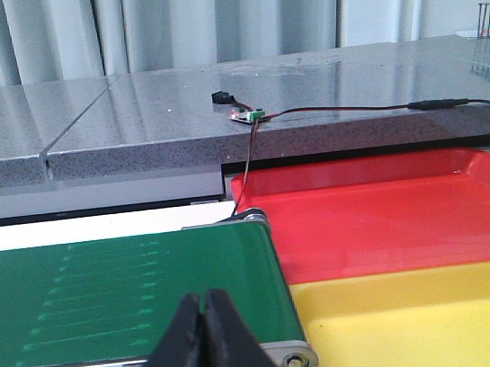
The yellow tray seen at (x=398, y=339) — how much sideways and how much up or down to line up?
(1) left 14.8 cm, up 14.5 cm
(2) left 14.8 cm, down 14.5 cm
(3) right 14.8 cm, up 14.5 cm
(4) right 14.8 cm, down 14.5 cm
4

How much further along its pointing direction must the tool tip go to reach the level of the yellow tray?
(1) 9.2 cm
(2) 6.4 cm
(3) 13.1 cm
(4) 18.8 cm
4

